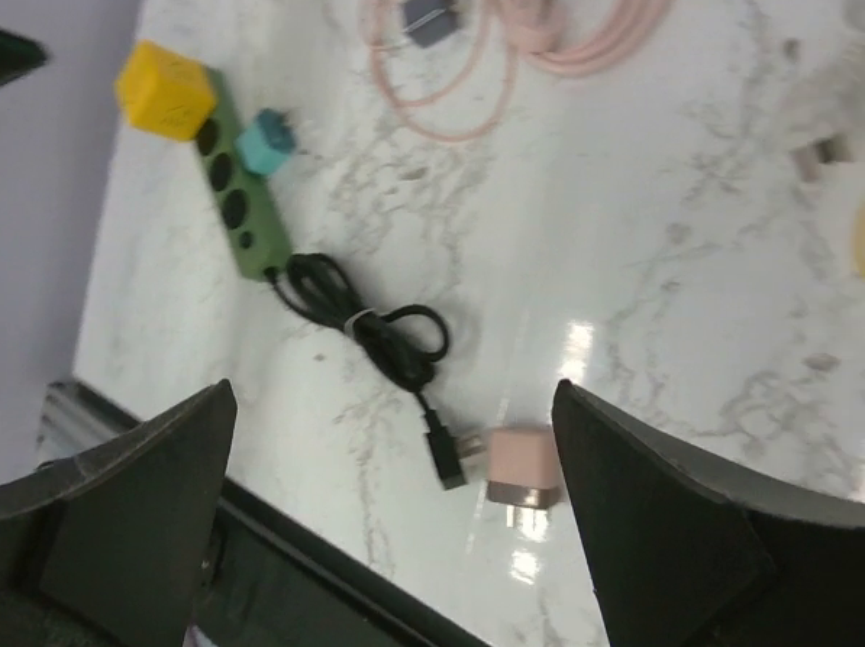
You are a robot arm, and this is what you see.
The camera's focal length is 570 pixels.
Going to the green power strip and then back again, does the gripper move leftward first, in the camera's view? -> yes
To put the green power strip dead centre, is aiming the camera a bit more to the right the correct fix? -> no
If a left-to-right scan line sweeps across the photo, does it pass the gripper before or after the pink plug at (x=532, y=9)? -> before
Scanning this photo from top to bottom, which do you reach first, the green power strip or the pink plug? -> the pink plug
